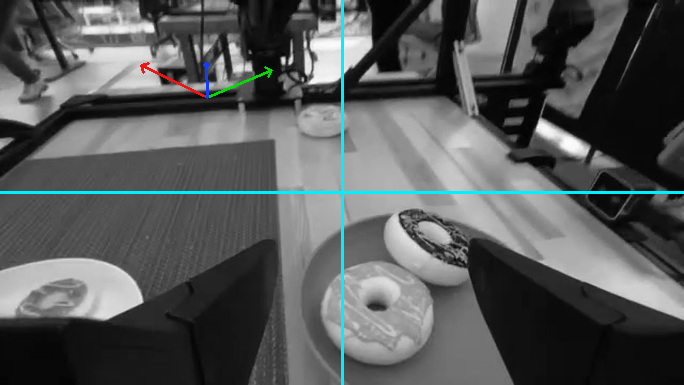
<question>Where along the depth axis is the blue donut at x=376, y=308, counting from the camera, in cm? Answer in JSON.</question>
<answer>{"result_cm": 26.8}</answer>
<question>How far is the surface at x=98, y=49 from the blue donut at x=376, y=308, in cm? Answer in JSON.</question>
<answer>{"result_cm": 518.1}</answer>
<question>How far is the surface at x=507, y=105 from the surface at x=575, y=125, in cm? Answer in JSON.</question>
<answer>{"result_cm": 231.2}</answer>
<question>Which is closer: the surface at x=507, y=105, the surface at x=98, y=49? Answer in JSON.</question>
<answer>{"result": "surface at x=507, y=105"}</answer>
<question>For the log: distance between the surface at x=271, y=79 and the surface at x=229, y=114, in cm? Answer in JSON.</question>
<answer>{"result_cm": 10.5}</answer>
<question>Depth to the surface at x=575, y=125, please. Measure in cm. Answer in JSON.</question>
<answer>{"result_cm": 257.9}</answer>
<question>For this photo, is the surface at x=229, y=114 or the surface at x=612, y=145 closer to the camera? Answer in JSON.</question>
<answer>{"result": "surface at x=229, y=114"}</answer>
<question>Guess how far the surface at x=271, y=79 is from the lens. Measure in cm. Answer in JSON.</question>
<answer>{"result_cm": 65.6}</answer>
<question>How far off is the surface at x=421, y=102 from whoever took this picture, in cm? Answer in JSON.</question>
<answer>{"result_cm": 70.0}</answer>
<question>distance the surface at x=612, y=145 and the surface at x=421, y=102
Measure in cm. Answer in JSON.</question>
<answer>{"result_cm": 227.3}</answer>
